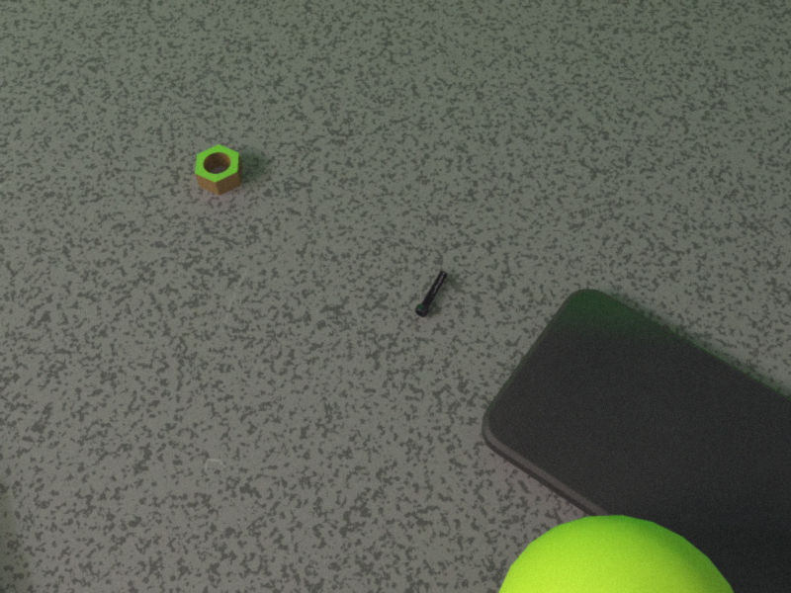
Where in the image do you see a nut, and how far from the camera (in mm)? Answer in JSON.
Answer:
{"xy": [216, 161], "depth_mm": 320}

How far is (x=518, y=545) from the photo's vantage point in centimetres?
24.7

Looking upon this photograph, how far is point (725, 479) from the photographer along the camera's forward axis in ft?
0.813

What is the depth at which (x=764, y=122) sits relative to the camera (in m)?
0.329

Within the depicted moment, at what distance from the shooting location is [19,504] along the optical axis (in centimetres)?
25.6

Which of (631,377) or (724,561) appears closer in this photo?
(724,561)

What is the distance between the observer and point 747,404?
260mm

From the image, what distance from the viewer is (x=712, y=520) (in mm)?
242

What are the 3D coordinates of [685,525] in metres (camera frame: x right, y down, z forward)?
(0.085, 0.067, 0.241)

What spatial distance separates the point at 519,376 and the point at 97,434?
13.8cm

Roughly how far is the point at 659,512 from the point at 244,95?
0.743ft

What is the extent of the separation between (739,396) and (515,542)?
3.36 inches

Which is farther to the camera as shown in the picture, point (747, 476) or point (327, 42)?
point (327, 42)

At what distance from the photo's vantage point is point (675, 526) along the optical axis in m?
0.241

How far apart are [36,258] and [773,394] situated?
0.852 ft

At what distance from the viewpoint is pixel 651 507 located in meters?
0.244

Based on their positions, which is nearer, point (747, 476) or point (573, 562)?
point (573, 562)

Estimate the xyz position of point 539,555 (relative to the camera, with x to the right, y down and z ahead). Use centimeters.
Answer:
(3.5, 6.4, 20.2)
